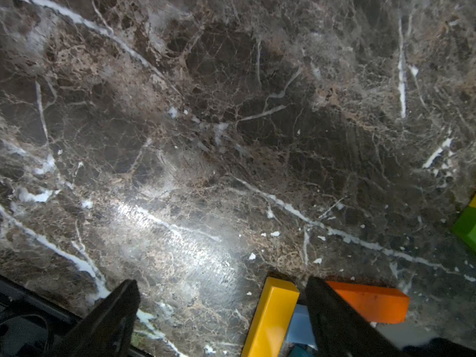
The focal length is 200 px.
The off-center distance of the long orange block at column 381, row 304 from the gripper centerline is 0.16 metres right.
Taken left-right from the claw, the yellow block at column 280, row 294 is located 0.06 metres right.
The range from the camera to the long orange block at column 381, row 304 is 0.20 metres.
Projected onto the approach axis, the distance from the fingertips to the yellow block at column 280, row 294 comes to 0.06 metres.
